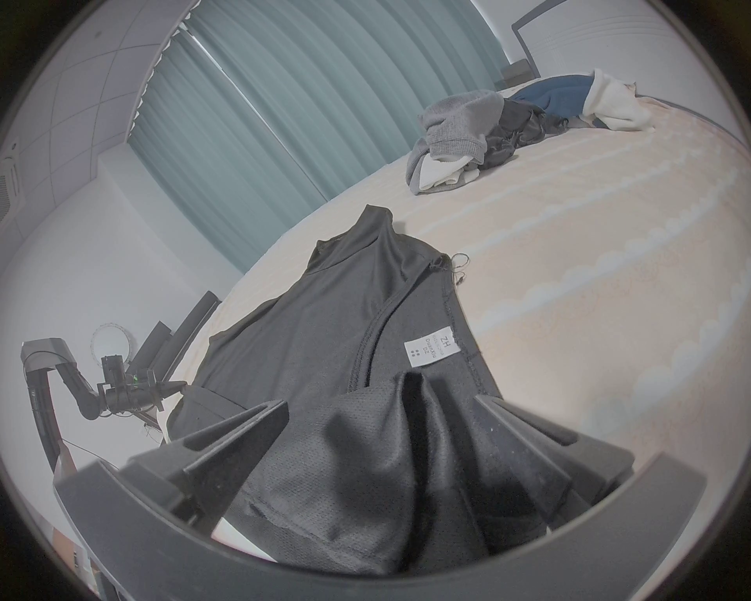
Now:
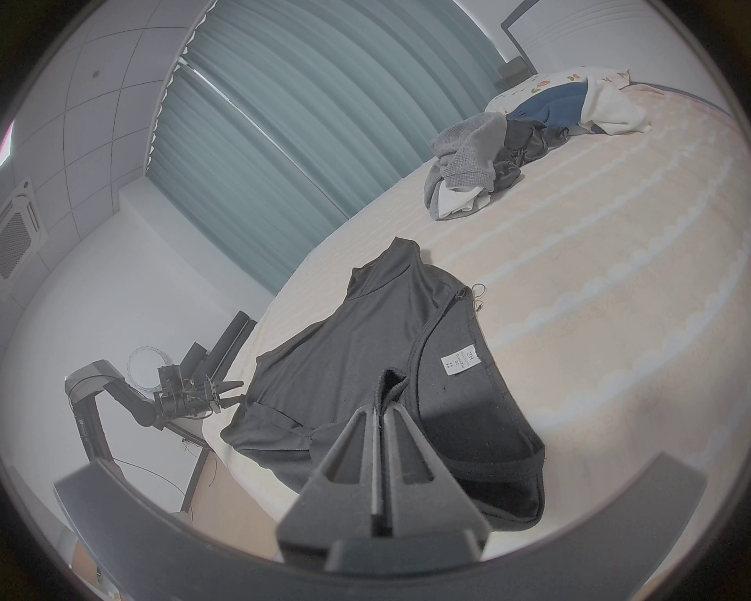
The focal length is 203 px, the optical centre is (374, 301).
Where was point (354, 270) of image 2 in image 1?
[319, 243]
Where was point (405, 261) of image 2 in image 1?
[375, 231]
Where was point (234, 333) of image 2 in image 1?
[200, 314]
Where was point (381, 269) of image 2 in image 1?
[347, 240]
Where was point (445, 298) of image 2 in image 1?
[417, 269]
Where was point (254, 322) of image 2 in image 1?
[219, 302]
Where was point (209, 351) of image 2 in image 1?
[174, 331]
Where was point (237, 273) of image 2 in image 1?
[208, 251]
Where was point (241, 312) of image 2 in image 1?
[209, 292]
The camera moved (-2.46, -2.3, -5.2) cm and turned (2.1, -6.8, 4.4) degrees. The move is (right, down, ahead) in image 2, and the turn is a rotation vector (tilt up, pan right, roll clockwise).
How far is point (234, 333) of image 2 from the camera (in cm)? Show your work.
In image 1: (200, 314)
Lens distortion: too large to triangulate
Depth by eye: about 204.1 cm
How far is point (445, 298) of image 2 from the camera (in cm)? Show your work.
In image 1: (417, 269)
Lens distortion: small
Without the rotation = (417, 269) rotated by (-2.1, 6.8, -4.4) degrees = (440, 271)
Disparity in y = 271 - 298 = -27 px
Pixels from centre = 271 - 301 = -30 px
Depth = (focal length * move down - pixels from centre * move ahead) / disparity = (203 * (-2.3) - (-30) * (-5.2)) / (-27) = (-466.9 - 156) / (-27) = -622.9 / (-27) = 23.1 cm
